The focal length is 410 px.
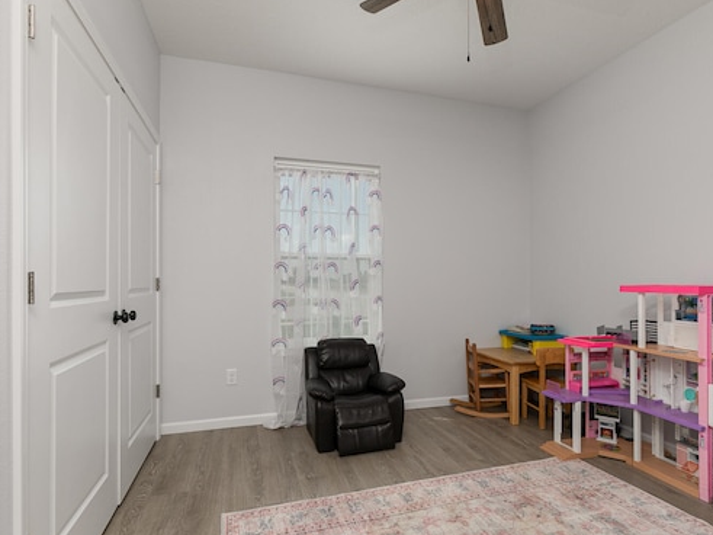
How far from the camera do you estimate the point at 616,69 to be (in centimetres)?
329

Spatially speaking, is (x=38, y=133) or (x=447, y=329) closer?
(x=38, y=133)

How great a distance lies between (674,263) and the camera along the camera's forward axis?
280 centimetres

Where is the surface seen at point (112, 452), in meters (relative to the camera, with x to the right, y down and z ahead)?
(-1.23, 0.94, 2.11)

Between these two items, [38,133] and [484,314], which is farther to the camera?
[484,314]

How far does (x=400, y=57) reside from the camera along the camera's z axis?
3.35 m

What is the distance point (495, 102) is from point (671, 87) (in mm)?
1584

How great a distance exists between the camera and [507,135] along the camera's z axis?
14.0ft

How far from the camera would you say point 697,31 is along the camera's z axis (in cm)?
269

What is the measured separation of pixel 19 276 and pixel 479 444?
2897 millimetres

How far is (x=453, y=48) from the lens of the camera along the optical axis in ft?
10.5

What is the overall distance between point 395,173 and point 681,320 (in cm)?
250

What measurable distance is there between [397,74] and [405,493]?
3240 millimetres

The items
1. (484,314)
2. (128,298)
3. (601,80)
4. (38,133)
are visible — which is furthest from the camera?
(484,314)

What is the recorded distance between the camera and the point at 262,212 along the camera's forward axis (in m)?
3.57

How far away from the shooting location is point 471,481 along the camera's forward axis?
242 centimetres

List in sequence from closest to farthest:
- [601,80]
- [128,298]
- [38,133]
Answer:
[38,133], [128,298], [601,80]

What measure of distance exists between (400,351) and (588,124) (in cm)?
260

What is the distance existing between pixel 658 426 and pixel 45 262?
11.6ft

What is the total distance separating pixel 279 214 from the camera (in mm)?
3596

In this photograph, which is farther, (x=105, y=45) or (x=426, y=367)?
(x=426, y=367)

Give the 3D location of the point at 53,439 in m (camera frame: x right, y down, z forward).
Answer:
(-1.06, 0.61, 1.47)

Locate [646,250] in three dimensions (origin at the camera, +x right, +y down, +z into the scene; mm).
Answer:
(2169, -121, 3000)
